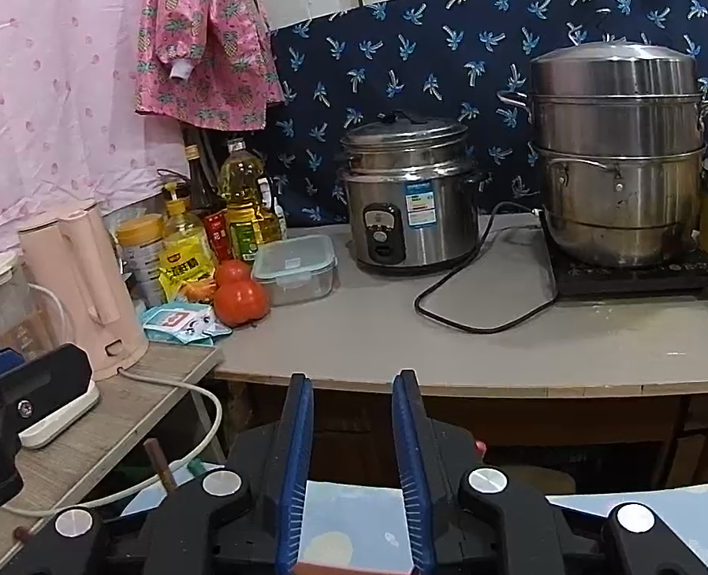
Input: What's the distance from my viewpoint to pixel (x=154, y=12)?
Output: 874 mm
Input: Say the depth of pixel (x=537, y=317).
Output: 671 mm
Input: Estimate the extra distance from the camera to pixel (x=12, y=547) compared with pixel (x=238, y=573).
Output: 277 mm
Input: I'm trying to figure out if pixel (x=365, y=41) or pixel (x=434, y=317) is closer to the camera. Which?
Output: Pixel (x=434, y=317)
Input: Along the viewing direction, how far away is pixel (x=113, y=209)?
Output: 981 mm
